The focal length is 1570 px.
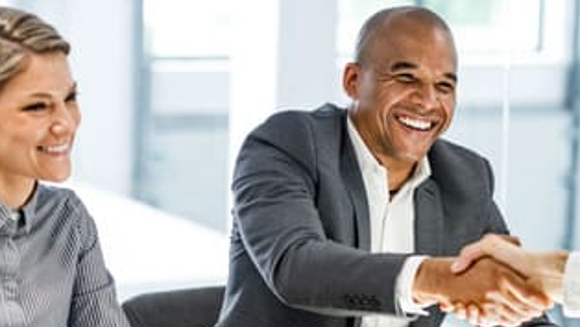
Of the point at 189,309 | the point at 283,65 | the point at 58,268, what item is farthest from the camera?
the point at 283,65

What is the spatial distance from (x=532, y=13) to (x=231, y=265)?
175 inches

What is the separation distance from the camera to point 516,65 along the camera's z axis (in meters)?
7.49

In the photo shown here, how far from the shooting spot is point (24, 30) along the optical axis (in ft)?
8.77

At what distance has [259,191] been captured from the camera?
3.07 meters

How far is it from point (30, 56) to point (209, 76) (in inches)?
97.5

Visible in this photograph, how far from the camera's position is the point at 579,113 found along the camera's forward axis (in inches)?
301

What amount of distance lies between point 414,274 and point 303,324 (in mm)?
331

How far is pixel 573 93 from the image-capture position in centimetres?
762

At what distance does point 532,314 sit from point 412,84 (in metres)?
0.58

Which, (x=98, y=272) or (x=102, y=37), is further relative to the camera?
(x=102, y=37)

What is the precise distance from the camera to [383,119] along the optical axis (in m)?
3.16

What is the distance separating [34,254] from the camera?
2.73 meters

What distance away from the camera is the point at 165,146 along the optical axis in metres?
5.09

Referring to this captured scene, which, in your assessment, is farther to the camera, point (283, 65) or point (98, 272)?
point (283, 65)

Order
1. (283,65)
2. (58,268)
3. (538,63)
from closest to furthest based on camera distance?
(58,268) < (283,65) < (538,63)

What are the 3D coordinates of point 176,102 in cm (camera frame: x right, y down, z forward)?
(-37, -20, 514)

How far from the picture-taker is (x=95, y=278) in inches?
112

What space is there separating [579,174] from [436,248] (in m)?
4.76

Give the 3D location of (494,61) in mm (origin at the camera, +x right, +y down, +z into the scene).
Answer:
(914, -456, 7006)

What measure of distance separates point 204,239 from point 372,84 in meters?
1.89

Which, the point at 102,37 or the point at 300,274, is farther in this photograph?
the point at 102,37

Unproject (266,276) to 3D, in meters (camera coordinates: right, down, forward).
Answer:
(-0.04, 0.21, 2.99)
